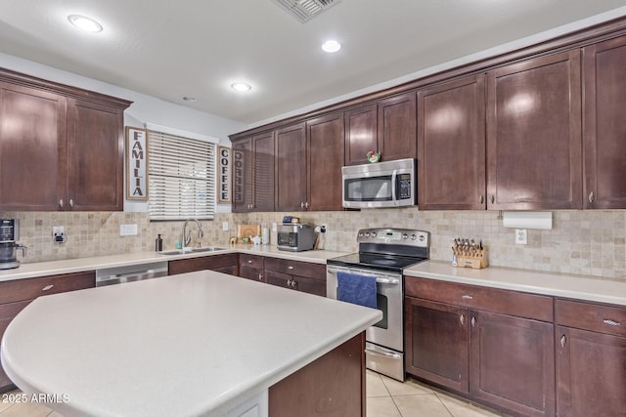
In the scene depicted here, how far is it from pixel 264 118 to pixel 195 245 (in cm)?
205

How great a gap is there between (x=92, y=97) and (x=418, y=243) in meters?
3.37

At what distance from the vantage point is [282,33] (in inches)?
89.0

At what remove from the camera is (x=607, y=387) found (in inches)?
66.6

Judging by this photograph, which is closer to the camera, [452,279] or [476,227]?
[452,279]

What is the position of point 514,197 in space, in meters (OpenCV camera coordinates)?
(1.45, -0.08, 2.21)

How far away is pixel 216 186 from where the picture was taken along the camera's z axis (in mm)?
4246

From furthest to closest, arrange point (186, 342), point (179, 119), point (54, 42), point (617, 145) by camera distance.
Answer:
point (179, 119), point (54, 42), point (617, 145), point (186, 342)

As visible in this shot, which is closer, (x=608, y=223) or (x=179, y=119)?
(x=608, y=223)

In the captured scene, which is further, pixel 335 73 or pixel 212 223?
pixel 212 223

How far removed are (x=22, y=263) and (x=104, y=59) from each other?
1913mm

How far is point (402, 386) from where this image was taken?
242 centimetres

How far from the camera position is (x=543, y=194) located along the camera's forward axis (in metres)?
2.10

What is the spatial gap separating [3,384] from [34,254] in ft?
3.40

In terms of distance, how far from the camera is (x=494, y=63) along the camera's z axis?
227cm

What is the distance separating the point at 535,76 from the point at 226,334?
8.29ft

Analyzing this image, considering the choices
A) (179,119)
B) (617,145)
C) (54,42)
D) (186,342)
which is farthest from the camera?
(179,119)

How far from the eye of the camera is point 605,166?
1881mm

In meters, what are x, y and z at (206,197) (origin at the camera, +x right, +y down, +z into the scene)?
(-1.44, -0.15, 4.15)

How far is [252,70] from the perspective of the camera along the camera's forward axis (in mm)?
2867

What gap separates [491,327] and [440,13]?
7.02 ft

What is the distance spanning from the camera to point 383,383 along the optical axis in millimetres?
2469

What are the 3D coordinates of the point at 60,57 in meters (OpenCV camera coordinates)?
(-2.16, -1.29, 2.61)
